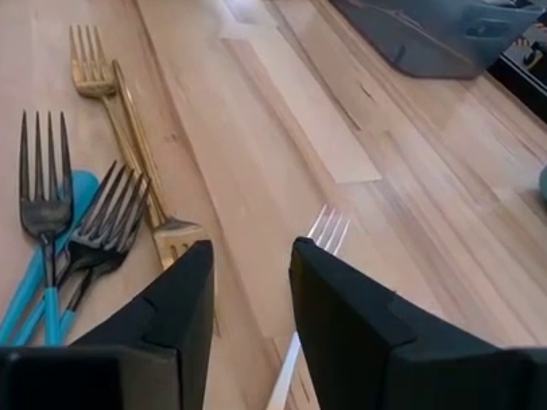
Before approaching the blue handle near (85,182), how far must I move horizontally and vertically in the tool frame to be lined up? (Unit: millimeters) left: 82 millimeters / down: 29 millimeters
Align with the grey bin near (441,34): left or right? right
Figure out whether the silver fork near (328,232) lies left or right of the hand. right
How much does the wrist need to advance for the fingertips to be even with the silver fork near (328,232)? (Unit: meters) ~0.140 meters
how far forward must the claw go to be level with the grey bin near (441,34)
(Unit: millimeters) ~327 millimeters
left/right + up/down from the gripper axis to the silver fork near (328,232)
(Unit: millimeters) right: 56 millimeters / down: 66 millimeters
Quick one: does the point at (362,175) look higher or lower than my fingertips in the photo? higher
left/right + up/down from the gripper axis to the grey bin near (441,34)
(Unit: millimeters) right: 196 millimeters / up: 41 millimeters
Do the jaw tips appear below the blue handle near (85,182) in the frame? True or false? true
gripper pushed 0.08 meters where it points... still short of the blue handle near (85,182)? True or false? true
